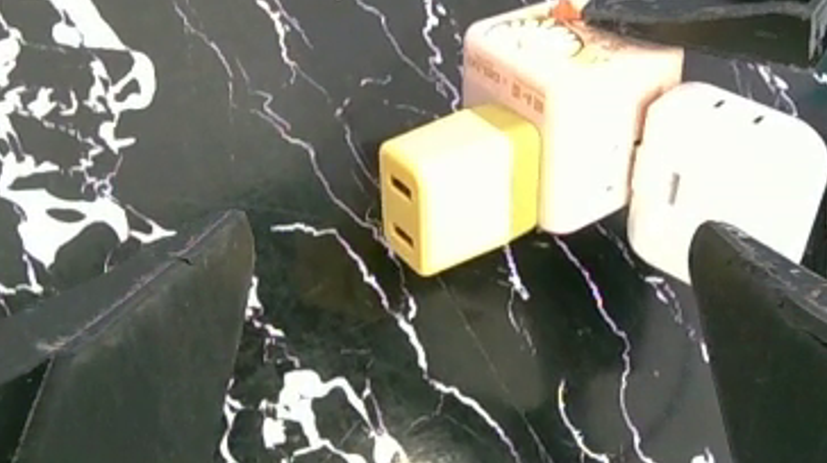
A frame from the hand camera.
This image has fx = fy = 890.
Question: Based on the image, should the gripper go left or right to retreat from the white plug adapter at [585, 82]?
Answer: Left

Question: The white plug adapter: which way does the yellow plug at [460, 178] have to move to get there, right or left?
Answer: Right

Question: which way does the white plug adapter move in the image to get to the yellow plug, up or down?
Answer: Down

